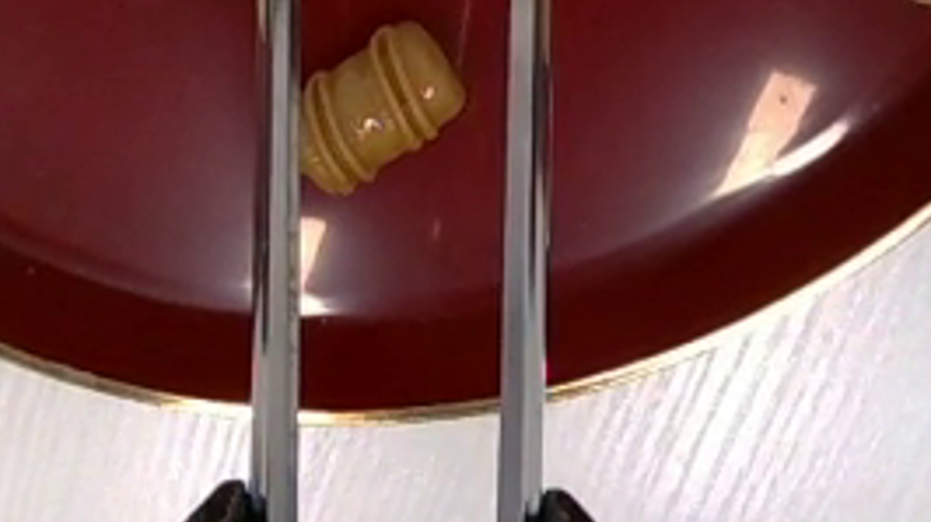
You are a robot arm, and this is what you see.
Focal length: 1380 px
Suppose a toy car drives from the plate located at (5, 124) straight to the photo's left side. Does it have to cross the middle of the photo?
=> No
If x were measured leftward from the right edge, which of the plate located at (5, 124) and the image centre would have the higher x, the object or the centre?
=> The object
